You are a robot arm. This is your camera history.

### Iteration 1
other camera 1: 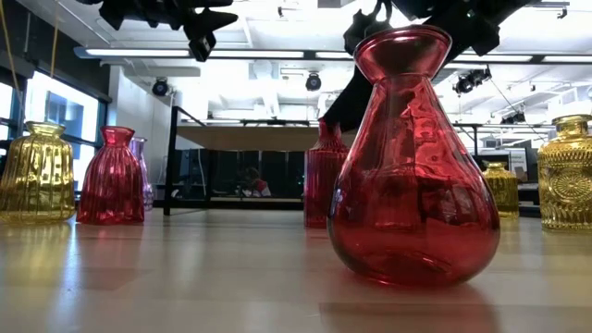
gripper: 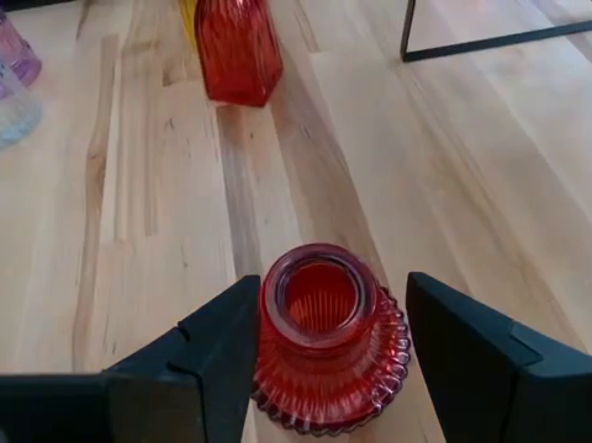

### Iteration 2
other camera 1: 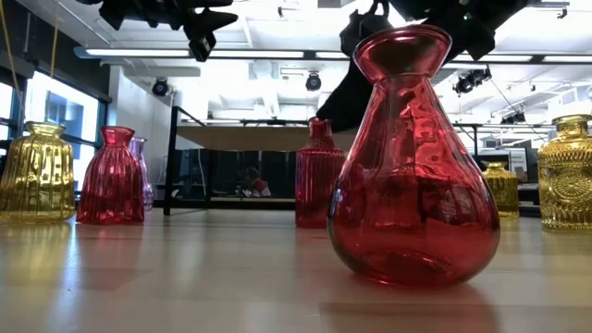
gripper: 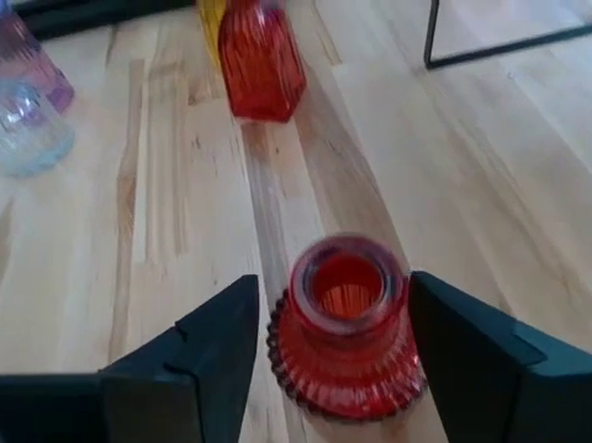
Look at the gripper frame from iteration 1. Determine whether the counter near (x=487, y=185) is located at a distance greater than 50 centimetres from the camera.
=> no
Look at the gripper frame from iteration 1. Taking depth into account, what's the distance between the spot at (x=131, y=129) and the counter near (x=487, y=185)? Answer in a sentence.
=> The straight-line distance between the spot at (x=131, y=129) and the counter near (x=487, y=185) is 27.3 centimetres.
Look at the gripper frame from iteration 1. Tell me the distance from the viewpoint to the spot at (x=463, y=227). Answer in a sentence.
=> The distance from the camera to the spot at (x=463, y=227) is 25.3 centimetres.
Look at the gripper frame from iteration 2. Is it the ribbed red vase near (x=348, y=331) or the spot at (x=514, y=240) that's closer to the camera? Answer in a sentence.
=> Of the ribbed red vase near (x=348, y=331) and the spot at (x=514, y=240), the lower depth value goes to the ribbed red vase near (x=348, y=331).
